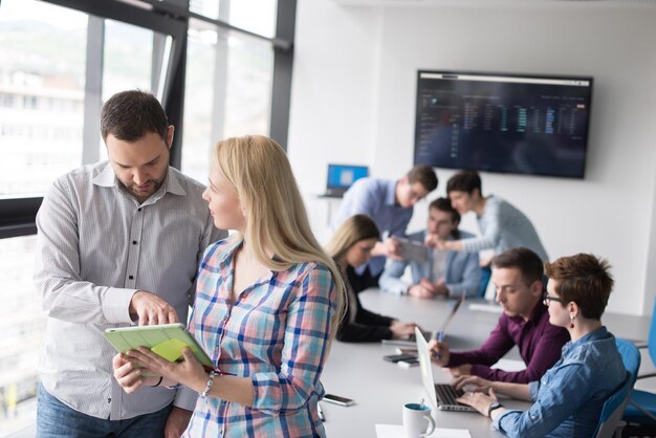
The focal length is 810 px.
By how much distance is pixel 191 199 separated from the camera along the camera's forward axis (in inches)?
86.7

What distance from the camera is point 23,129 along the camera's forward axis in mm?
3537

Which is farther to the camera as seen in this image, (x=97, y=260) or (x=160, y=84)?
(x=160, y=84)

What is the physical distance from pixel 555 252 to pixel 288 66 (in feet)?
9.38

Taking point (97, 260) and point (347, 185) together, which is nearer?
point (97, 260)

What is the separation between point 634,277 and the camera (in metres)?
6.91

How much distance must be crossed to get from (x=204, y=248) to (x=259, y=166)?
0.49m

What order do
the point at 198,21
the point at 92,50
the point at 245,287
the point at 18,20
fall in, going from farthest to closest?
the point at 198,21
the point at 92,50
the point at 18,20
the point at 245,287

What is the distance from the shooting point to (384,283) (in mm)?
5156

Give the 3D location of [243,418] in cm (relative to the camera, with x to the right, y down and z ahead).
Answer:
(-18, 44, 178)

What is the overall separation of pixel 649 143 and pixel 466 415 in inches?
187

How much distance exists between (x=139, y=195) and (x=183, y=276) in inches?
9.5

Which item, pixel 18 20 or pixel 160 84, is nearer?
pixel 18 20

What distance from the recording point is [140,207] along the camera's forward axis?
84.0 inches

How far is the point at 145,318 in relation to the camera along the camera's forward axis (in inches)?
73.5

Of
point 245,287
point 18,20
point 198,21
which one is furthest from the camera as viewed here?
point 198,21

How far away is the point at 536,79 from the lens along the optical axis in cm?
682

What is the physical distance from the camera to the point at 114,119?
2004 mm

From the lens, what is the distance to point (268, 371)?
1756 mm

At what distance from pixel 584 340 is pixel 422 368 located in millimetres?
630

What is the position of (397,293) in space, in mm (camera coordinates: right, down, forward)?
(432, 465, 5035)

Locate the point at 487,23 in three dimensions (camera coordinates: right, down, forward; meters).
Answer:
(1.37, -1.67, 6.95)

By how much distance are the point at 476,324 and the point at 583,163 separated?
9.88 ft
